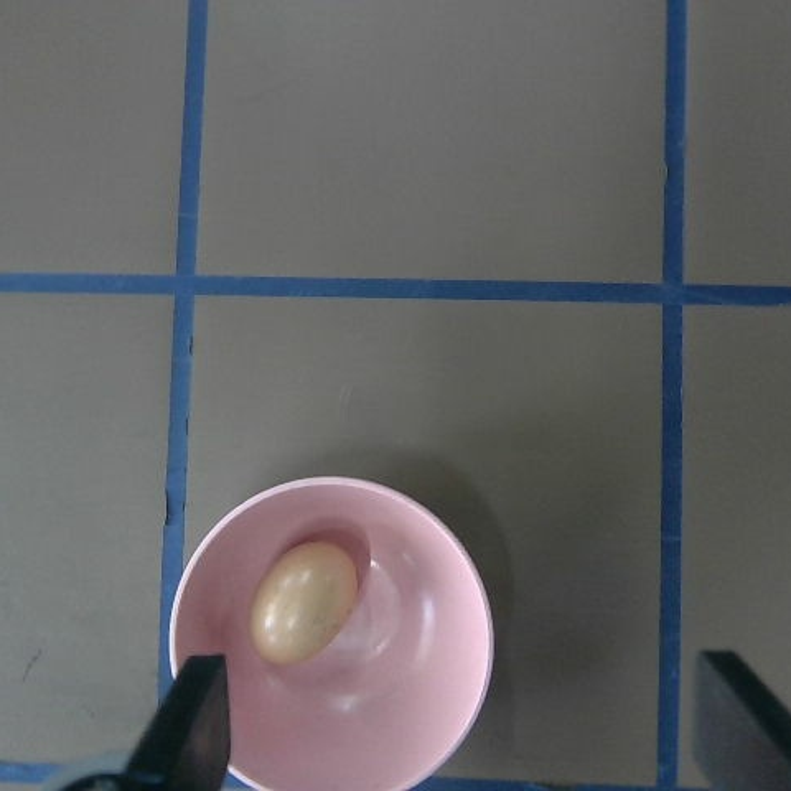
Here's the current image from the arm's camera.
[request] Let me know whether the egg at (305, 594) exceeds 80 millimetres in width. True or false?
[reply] false
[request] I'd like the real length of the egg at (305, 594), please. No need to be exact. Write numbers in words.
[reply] fifty-nine millimetres
